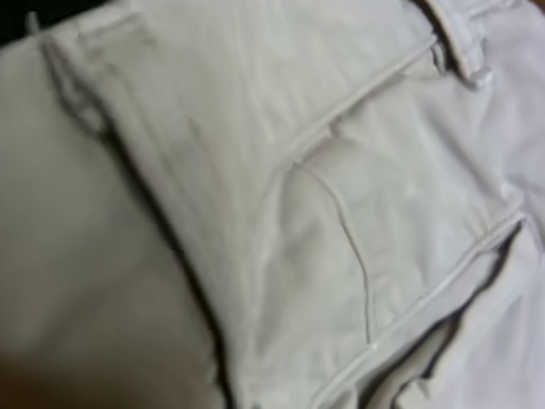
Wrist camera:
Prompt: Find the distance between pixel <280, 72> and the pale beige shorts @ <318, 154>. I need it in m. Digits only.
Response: 0.025

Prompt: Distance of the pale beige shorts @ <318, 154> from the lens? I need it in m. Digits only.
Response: 0.149

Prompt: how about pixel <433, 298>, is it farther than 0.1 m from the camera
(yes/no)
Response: yes

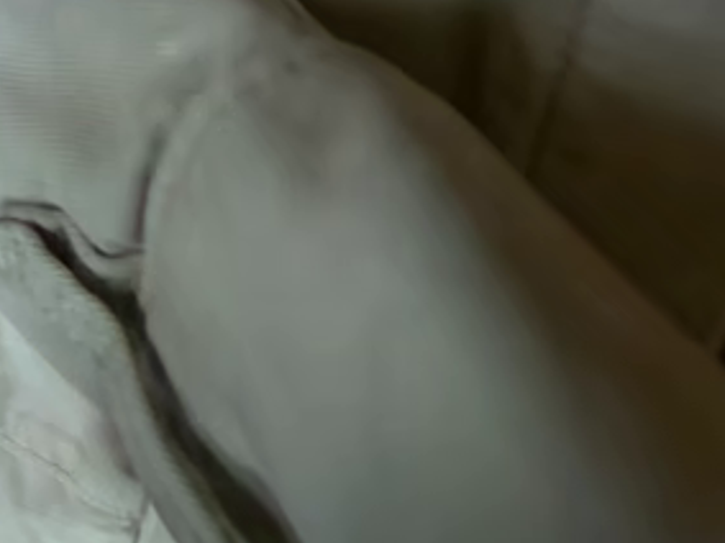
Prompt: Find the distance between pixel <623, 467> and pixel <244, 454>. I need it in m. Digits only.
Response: 0.043

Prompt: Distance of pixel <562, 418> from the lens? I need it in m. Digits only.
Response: 0.077

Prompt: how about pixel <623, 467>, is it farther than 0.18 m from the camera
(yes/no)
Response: no

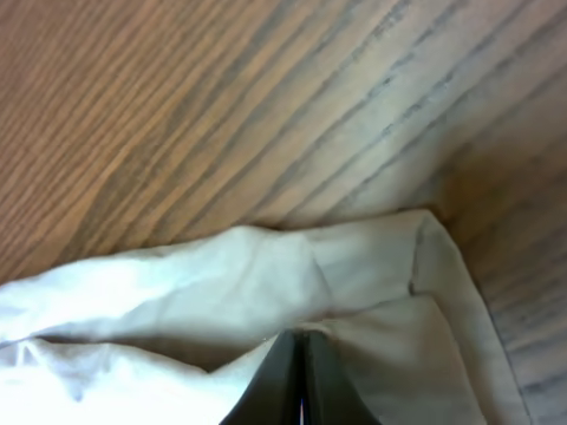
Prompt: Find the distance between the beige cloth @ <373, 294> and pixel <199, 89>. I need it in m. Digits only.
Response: 0.088

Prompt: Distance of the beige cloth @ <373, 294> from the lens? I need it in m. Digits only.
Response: 0.112

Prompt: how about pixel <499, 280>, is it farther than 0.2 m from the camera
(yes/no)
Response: no

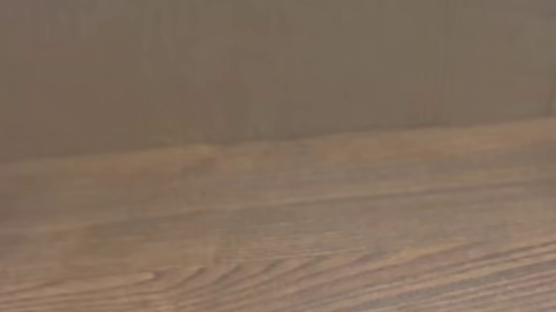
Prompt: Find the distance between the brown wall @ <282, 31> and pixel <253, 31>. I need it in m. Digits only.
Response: 0.032

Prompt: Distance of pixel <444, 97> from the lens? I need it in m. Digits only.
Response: 0.602

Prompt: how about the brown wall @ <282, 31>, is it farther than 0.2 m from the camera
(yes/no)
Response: yes

